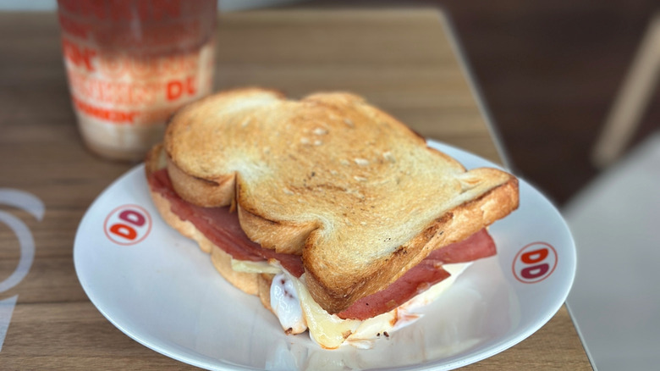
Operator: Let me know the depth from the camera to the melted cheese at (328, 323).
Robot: 13.7 in.
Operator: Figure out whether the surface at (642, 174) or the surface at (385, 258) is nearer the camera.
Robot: The surface at (385, 258).
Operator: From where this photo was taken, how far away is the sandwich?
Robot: 15.1 in.
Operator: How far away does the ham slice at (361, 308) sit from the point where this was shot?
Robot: 13.7 in.
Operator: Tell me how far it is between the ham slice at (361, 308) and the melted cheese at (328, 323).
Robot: 0.5 in.
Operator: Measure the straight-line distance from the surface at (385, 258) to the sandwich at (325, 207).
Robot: 1.5 in.
